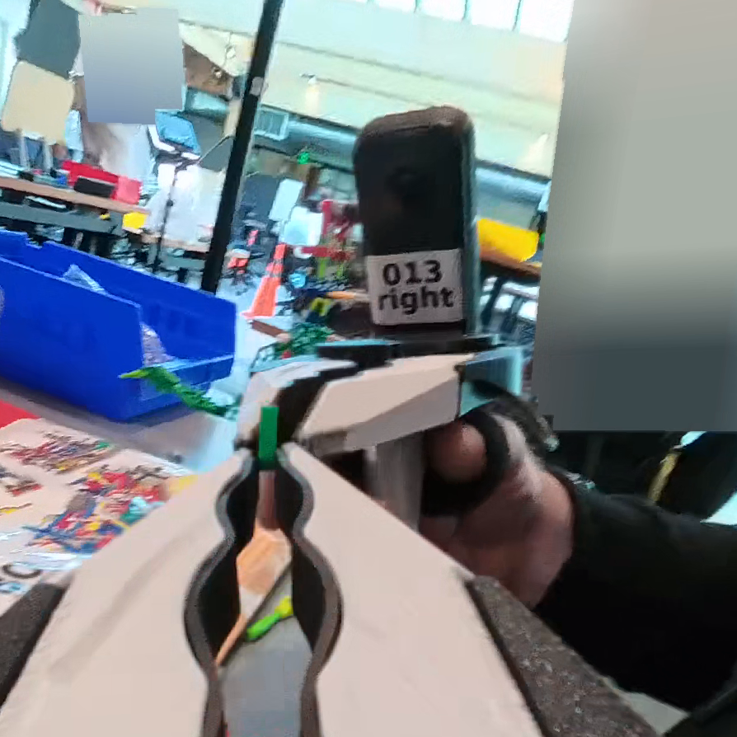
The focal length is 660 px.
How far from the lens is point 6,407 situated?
19.46 inches

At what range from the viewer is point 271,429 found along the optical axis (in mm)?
144

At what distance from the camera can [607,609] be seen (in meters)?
0.342

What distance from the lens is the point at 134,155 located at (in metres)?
3.182

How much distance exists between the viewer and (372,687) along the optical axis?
7.2cm

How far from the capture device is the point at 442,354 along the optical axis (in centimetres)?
25.1
